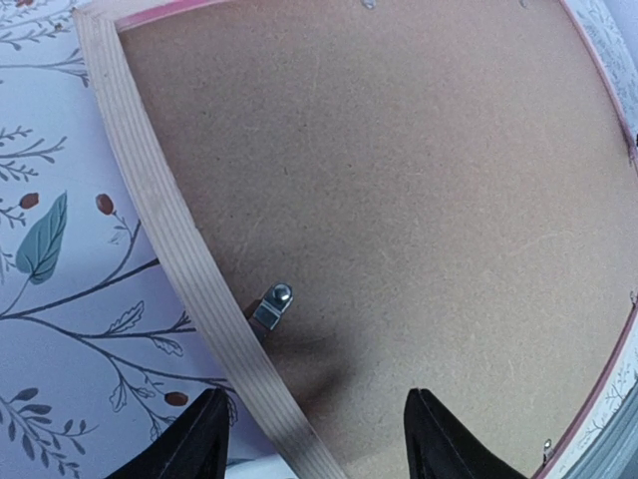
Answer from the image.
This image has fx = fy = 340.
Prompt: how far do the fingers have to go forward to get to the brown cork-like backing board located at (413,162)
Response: Around 73 mm

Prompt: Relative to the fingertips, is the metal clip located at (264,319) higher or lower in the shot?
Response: Higher

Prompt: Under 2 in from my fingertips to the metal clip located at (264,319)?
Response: Yes

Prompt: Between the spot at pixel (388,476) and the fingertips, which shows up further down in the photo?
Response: The spot at pixel (388,476)

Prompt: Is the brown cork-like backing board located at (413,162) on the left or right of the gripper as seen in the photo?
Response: Right

